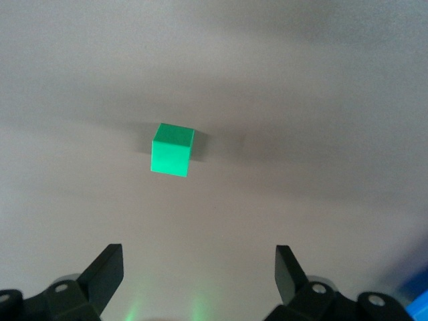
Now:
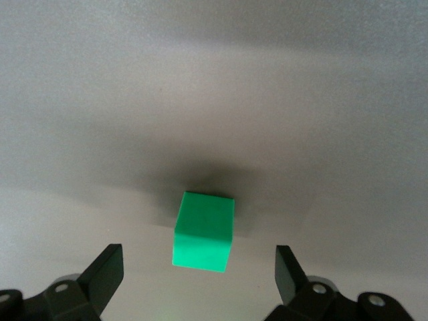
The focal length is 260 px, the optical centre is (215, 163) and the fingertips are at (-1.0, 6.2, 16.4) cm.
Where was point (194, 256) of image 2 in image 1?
[167, 163]
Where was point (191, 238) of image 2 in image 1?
[163, 144]
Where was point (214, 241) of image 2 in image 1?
[178, 146]
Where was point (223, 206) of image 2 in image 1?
[186, 132]
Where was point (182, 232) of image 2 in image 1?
[158, 140]
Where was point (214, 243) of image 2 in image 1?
[178, 148]
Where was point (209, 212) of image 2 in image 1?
[177, 136]
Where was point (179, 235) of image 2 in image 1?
[155, 142]
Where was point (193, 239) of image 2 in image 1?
[164, 145]
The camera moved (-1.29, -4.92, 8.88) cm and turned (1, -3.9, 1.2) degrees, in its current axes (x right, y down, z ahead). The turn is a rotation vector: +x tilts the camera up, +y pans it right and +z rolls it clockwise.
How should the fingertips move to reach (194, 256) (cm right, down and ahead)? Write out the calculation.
In image 1: (167, 163)
Lens distortion: small
Corrected for the turn = (167, 163) rotated by (-1, 3.9, -1.2) degrees = (185, 168)
Shift in y = 168 - 256 = -88 px
Pixels from centre = 168 - 163 = 5 px
Depth = (focal length * move down - pixels from centre * move ahead) / shift = (260 * (-4.92) - 5 * 8.88) / (-88) = (-1279.2 - 44.4) / (-88) = -1323.6 / (-88) = 15.0 cm
Right of the camera = (x - centre x) * depth / focal length = (194 - 215) * 15.0 / 260 = -1.2 cm
Down from the camera = (y - centre y) * depth / focal length = (256 - 163) * 15.0 / 260 = 5.4 cm
Offset = (right, down, depth) - fingertips = (-1.2, 5.4, 15.0) - (-1.0, 6.2, 16.4) = (-0.2, -0.8, -1.4) cm
Between the fingers? yes
